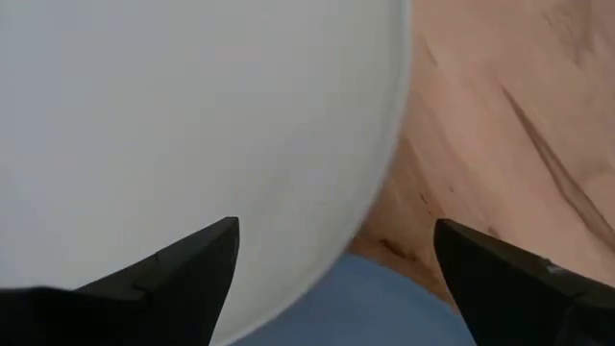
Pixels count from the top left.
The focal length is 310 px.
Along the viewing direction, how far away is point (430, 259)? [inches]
5.5 inches.
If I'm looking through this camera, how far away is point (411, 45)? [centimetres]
13.5 centimetres.
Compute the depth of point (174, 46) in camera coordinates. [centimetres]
14.8 centimetres.
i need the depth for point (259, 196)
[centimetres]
14.8 centimetres.
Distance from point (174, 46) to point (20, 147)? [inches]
4.0 inches.
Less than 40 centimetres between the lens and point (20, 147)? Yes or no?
Yes.
